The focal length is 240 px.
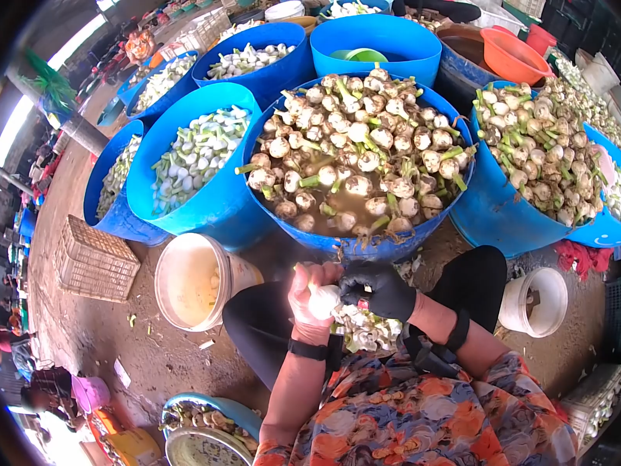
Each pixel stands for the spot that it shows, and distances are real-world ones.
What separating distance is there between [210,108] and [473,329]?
1.104 metres

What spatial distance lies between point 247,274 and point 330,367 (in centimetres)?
48.3

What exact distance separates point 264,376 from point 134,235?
90.4cm

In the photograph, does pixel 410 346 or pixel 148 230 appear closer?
pixel 410 346

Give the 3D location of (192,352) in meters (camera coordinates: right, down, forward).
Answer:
(-0.547, 0.533, 0.882)

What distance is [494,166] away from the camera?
0.435 m

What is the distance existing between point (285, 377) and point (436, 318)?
243mm

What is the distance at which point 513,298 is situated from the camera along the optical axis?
21.87 inches

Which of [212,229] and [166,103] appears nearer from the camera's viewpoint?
[212,229]

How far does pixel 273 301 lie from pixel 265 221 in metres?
0.400

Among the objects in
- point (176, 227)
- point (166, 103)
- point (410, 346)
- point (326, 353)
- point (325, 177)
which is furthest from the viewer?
point (166, 103)

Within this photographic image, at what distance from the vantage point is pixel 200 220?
64.6 centimetres

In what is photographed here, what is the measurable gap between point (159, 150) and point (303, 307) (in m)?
0.881

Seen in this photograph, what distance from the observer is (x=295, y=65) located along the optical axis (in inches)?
29.91

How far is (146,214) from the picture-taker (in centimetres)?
69.4

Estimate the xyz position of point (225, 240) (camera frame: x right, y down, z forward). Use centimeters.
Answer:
(-29.8, 2.7, 79.5)

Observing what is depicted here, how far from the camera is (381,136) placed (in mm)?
512

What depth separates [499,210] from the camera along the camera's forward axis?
486 millimetres

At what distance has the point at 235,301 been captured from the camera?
1.482ft

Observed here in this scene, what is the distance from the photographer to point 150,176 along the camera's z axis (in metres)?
0.773

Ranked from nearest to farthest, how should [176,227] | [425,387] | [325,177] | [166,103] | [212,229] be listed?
[425,387], [325,177], [176,227], [212,229], [166,103]

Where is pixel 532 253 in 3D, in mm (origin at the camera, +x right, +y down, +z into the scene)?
(933, 85, 671)
